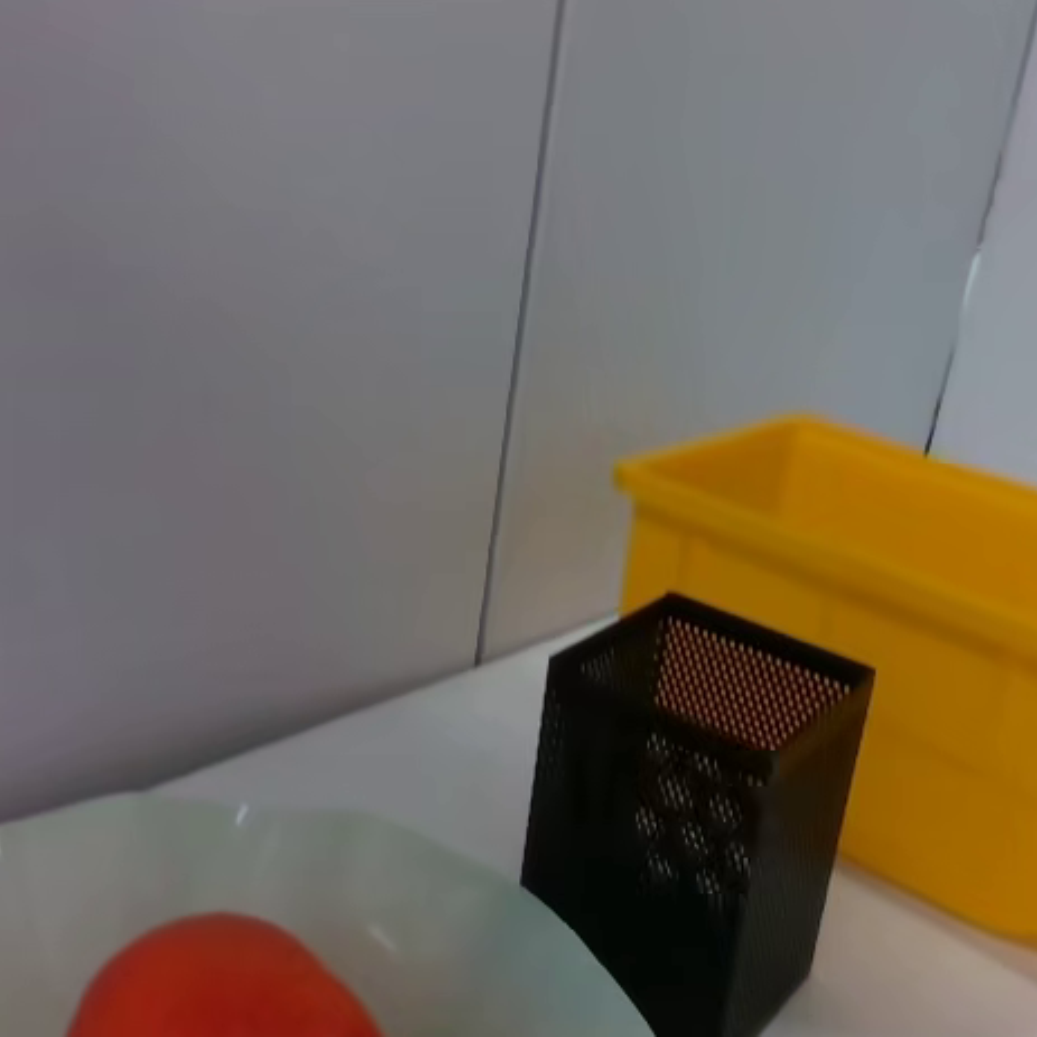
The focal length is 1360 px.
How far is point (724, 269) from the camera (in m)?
0.65
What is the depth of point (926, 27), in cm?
71.4
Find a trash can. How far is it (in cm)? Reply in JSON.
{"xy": [968, 659], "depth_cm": 44.5}
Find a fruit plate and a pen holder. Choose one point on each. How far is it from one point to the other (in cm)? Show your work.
Fruit plate: at (433, 890), depth ~ 37.7 cm
Pen holder: at (699, 838), depth ~ 36.4 cm
Difference across the image ~ 7.4 cm
Depth difference = 37.7 - 36.4 = 1.3 cm
Total distance = sqrt(difference across the image**2 + depth difference**2) = sqrt(7.4**2 + 1.3**2) = 7.5 cm
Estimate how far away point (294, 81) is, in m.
0.44
